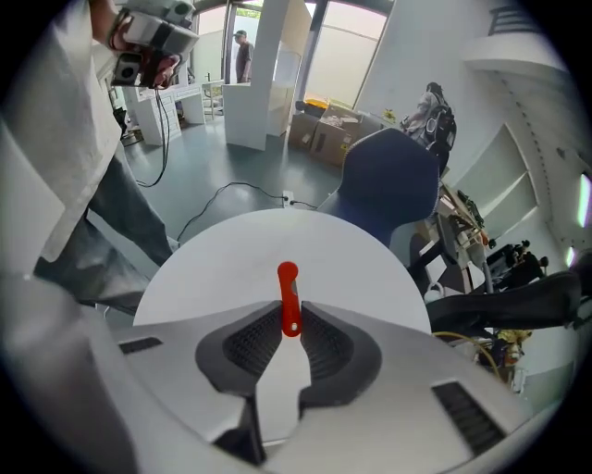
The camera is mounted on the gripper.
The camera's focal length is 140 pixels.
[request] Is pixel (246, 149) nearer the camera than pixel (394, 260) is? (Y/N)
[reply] N.
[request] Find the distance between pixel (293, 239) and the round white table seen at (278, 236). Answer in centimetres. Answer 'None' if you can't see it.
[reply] 2.6
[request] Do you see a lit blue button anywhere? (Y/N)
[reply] N.
